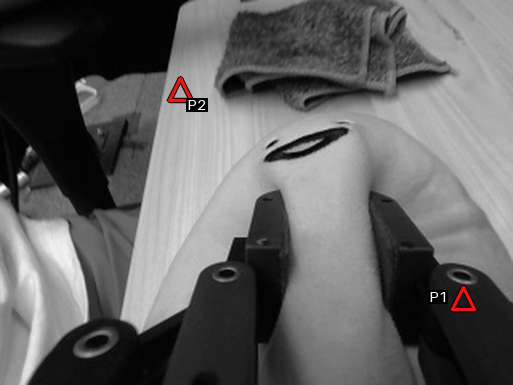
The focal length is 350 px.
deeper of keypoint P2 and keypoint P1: Keypoint P2.
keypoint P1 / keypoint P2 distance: 29.9 cm.
